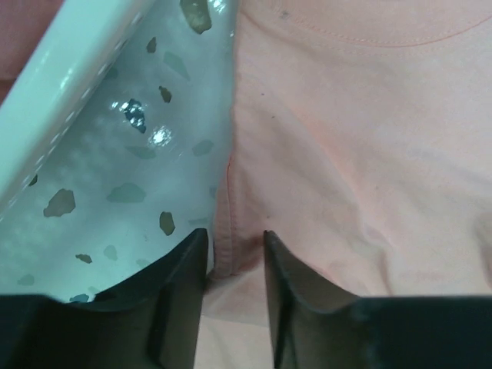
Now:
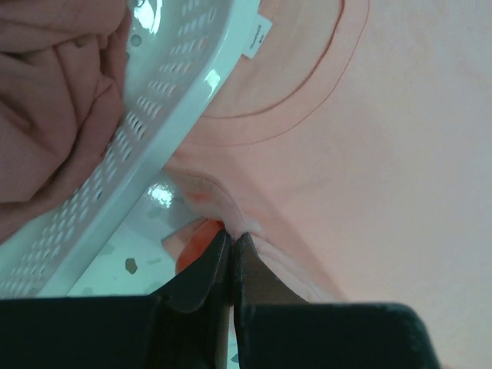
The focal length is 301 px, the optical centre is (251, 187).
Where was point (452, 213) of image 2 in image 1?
out of view
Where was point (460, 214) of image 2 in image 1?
out of view
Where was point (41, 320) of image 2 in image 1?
on the gripper
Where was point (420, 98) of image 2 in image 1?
out of view
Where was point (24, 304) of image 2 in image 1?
on the gripper
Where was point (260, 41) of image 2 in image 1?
out of view
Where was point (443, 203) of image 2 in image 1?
out of view
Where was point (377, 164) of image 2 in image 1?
out of view
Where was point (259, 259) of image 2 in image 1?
on the gripper
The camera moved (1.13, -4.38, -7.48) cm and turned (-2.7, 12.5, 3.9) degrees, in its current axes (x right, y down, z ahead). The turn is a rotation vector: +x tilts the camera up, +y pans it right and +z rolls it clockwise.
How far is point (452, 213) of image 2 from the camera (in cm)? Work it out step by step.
Match in image 1: out of view, so can't triangulate
Estimated depth ~ 30.3 cm
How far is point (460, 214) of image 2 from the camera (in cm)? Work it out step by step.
Match in image 1: out of view, so can't triangulate
Estimated depth ~ 30.7 cm
